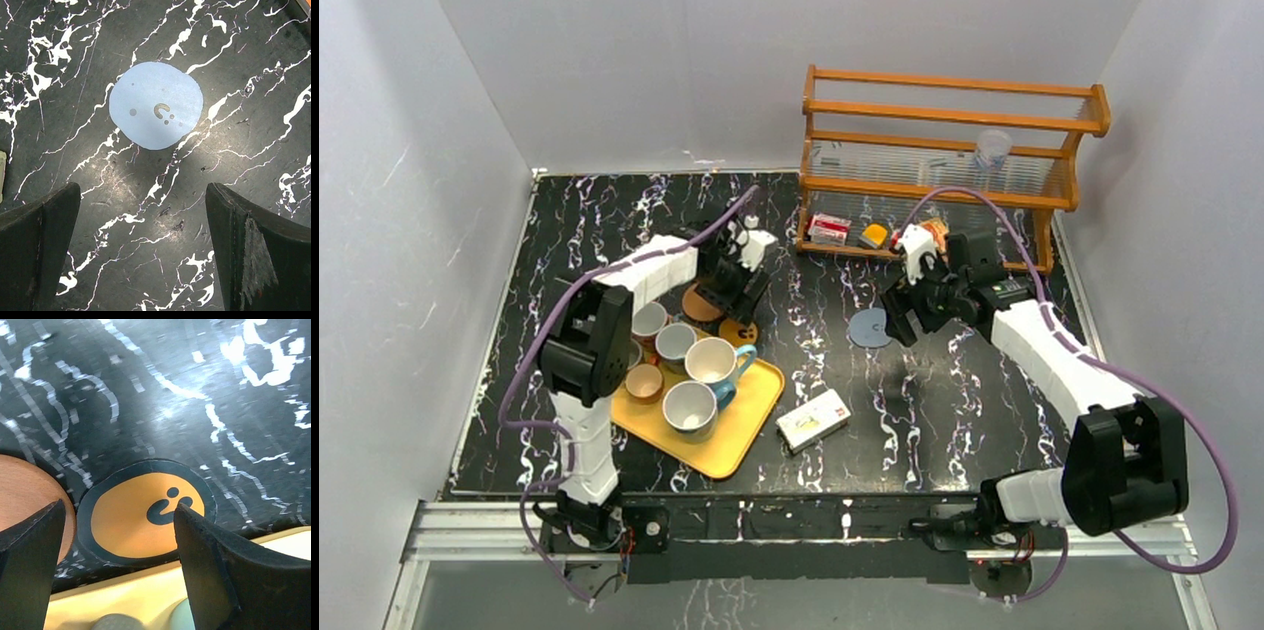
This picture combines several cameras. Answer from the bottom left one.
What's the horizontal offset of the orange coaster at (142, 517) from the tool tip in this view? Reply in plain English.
The side offset from the fingertips to the orange coaster at (142, 517) works out to 0.016 m right.
